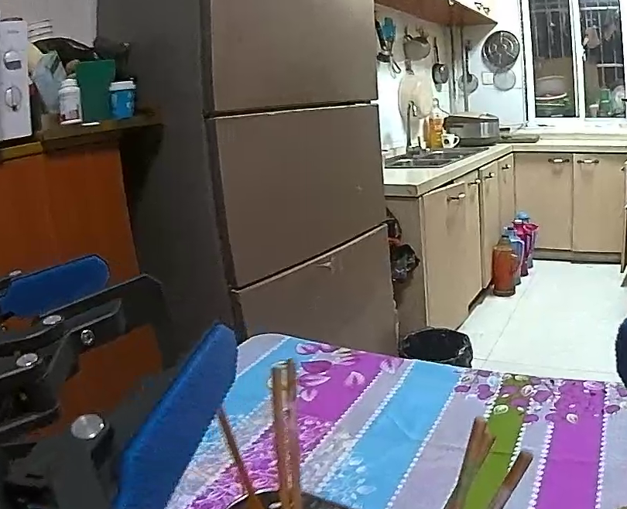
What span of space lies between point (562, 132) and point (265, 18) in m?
2.71

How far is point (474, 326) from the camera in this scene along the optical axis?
87.33 inches

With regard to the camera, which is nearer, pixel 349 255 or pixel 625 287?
pixel 349 255

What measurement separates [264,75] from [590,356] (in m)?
1.71

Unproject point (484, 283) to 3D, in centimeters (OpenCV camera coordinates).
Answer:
(89.3, 16.5, 240.2)

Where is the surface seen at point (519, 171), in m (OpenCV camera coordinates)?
(1.284, -0.516, 2.758)

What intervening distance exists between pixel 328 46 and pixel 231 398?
0.82 metres

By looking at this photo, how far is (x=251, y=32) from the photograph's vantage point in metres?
0.88

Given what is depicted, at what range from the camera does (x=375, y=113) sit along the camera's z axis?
123.5cm

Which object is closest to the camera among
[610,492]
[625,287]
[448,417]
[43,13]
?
[610,492]

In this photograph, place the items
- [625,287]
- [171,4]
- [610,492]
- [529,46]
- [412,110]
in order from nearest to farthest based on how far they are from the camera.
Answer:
[610,492] → [171,4] → [625,287] → [412,110] → [529,46]

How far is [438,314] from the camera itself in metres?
1.93

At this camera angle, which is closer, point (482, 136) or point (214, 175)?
point (214, 175)

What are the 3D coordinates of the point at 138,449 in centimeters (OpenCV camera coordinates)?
(-3.5, 3.7, 8.1)

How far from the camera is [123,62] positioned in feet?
3.19

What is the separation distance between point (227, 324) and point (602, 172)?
2.45m

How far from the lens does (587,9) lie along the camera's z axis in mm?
2615

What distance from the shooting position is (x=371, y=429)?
1.765 ft

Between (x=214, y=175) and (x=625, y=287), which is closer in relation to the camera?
(x=214, y=175)

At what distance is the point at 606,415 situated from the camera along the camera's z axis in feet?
1.51

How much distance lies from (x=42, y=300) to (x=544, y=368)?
76.12 inches

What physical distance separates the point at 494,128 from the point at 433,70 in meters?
0.58

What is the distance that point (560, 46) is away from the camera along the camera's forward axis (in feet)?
9.24
